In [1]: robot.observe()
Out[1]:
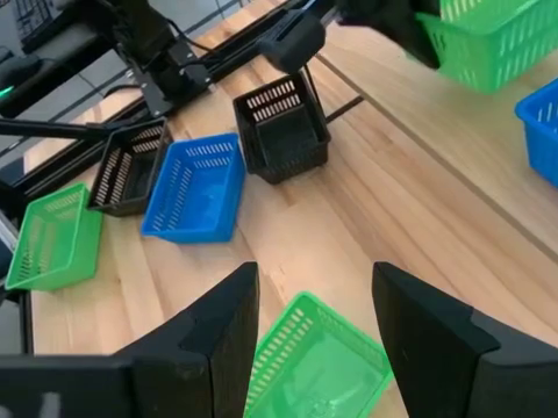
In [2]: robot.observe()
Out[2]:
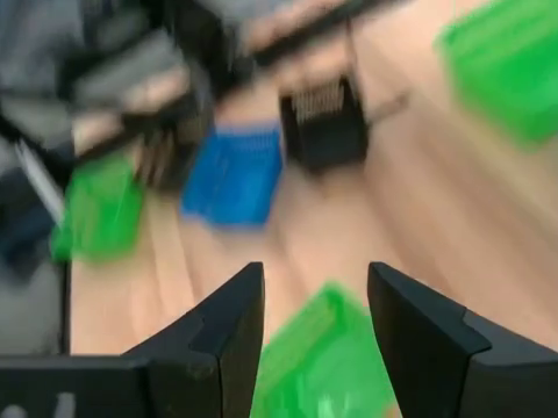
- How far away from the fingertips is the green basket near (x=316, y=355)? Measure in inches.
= 12.7
